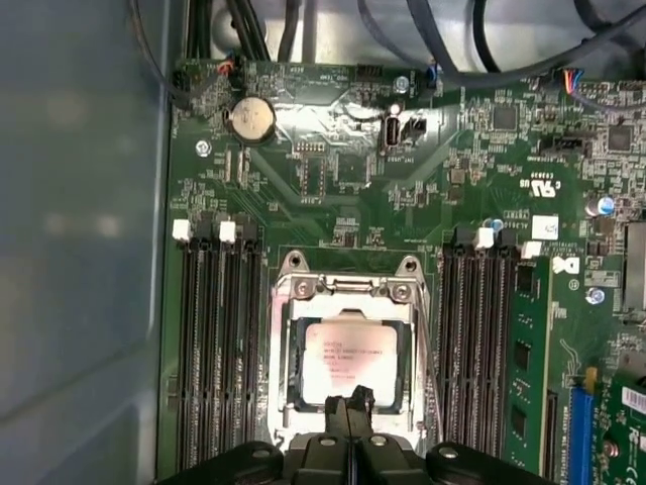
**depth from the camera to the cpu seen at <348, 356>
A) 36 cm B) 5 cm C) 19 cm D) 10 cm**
C) 19 cm

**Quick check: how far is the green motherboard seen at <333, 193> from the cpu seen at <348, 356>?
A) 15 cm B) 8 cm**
B) 8 cm

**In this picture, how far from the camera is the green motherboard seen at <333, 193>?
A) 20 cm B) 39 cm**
A) 20 cm

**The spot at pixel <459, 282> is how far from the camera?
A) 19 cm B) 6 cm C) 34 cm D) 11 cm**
A) 19 cm

